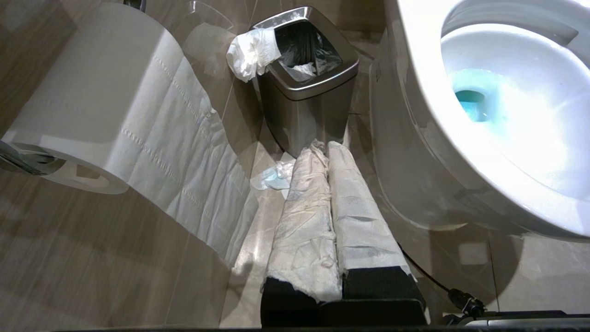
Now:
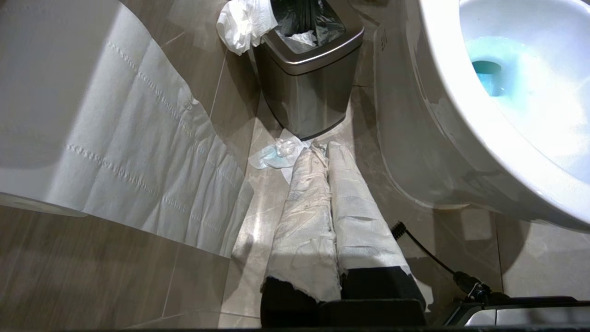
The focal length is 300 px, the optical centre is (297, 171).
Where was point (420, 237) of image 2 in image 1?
[416, 258]
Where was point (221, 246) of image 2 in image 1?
[227, 250]
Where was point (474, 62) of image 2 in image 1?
[459, 91]
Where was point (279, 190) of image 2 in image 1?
[279, 210]
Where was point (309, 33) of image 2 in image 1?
[310, 65]
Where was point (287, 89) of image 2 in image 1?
[288, 114]
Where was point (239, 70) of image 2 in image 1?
[244, 97]
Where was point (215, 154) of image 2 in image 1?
[226, 160]
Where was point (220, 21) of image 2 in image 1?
[230, 52]
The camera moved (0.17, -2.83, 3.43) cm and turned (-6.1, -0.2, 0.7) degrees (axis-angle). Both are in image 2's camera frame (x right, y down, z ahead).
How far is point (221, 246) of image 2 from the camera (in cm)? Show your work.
In image 1: (227, 250)
Lens distortion: small
Without the rotation = (227, 250) rotated by (6.1, 0.2, -0.7) degrees = (230, 217)
Shift in y = 217 − 246 = -29 px
Pixels from centre = 217 − 171 = 46 px
Depth = (focal length × move down − pixels from centre × move ahead) ÷ shift = (300 × (-2.83) − 46 × 3.43) ÷ (-29) = (-849 − 157.78) ÷ (-29) = -1006.78 ÷ (-29) = 34.7 cm
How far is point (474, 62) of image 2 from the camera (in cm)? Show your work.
In image 1: (459, 91)
Lens distortion: small
Without the rotation = (459, 91) rotated by (6.1, 0.2, -0.7) degrees = (465, 53)
Shift in x = 465 − 474 = -9 px, too small to triangulate
Depth by eye ≈ 58.6 cm
